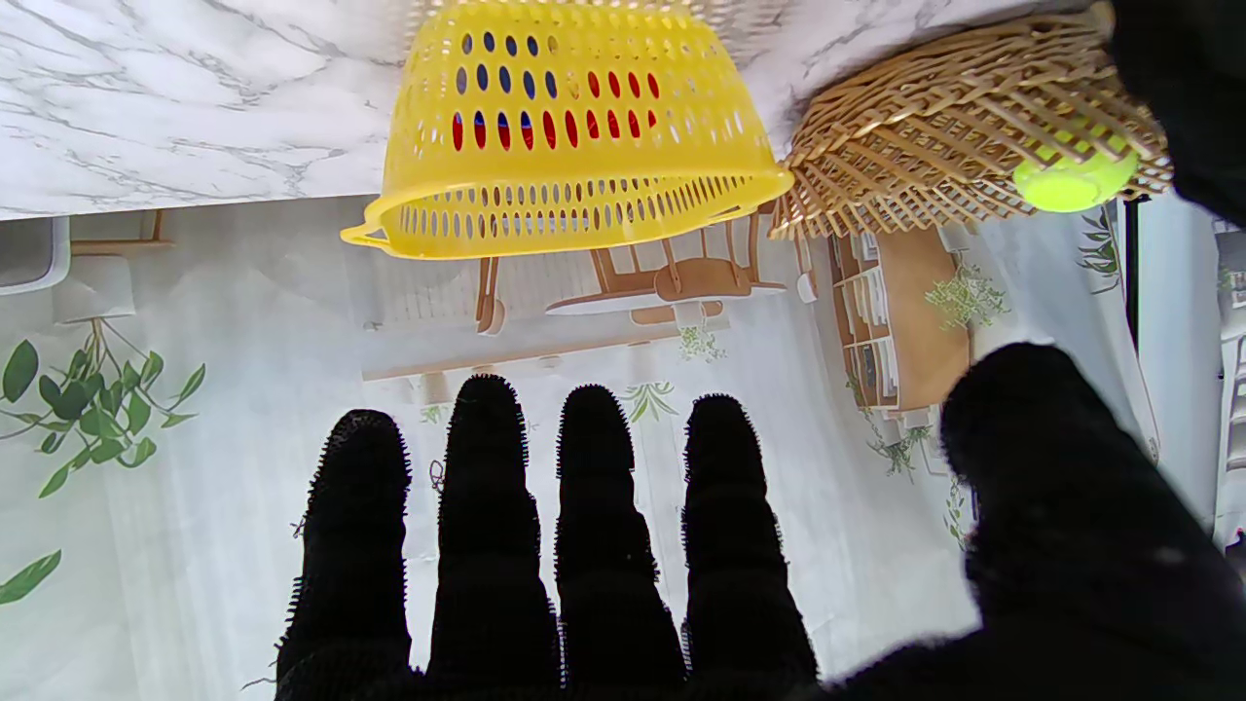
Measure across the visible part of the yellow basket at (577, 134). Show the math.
Physical size ≈ 12.8 cm
Edges: (391, 129), (763, 129)
Apparent size = 763 - 391 = 372 px
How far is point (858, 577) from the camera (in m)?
0.85
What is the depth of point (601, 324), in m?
0.71
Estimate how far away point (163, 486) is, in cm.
54.4
